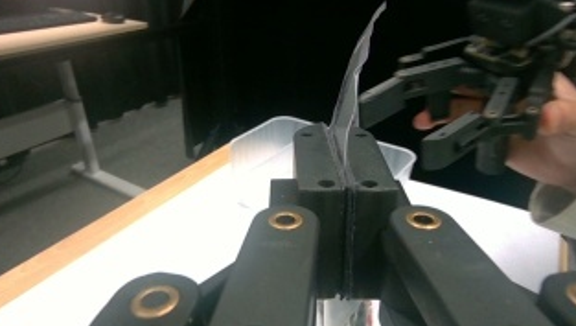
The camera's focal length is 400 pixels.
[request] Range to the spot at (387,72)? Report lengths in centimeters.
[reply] approximately 117.6 centimeters
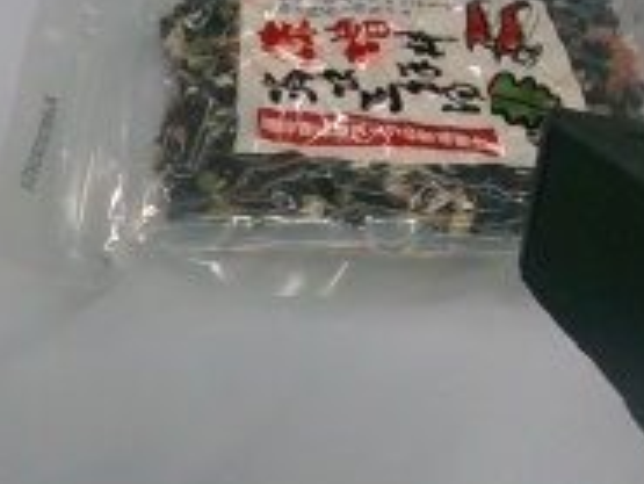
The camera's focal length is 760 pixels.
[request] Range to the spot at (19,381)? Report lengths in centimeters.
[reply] approximately 20.3 centimeters
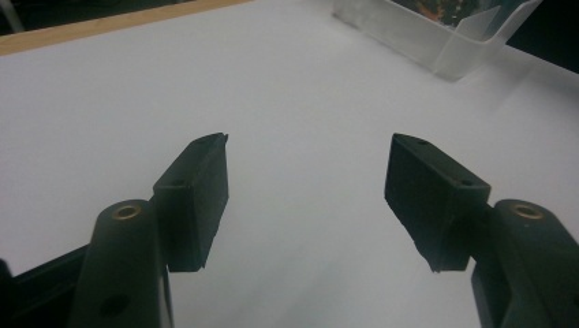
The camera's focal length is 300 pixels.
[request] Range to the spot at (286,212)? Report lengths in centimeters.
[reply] approximately 20.0 centimeters
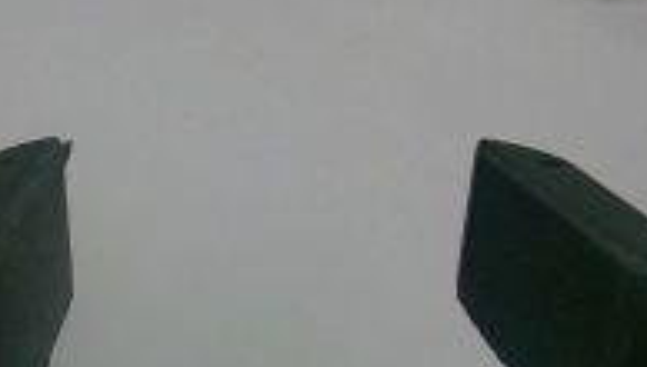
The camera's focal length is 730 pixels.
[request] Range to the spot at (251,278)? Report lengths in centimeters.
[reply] approximately 21.3 centimeters
